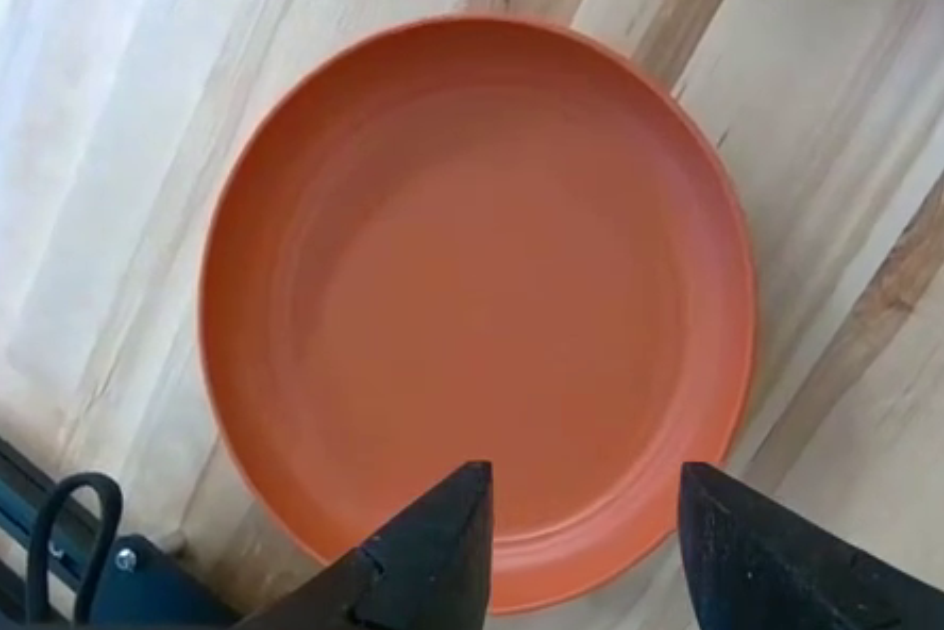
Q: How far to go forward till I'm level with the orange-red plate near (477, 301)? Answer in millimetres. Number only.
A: 151
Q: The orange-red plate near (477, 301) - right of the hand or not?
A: No
